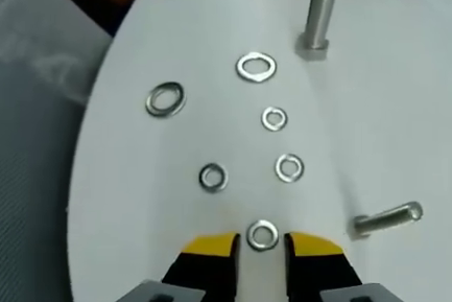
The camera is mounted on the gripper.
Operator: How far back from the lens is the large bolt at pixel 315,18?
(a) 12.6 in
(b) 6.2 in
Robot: (b) 6.2 in
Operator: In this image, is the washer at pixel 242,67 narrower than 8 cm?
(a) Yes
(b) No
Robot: (a) Yes
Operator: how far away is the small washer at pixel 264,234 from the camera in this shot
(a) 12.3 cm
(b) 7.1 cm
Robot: (a) 12.3 cm
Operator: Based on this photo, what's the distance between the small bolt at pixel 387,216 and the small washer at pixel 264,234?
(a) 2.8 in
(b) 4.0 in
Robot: (a) 2.8 in
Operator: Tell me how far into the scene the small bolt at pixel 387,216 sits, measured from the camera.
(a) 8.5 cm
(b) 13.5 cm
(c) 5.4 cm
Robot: (a) 8.5 cm
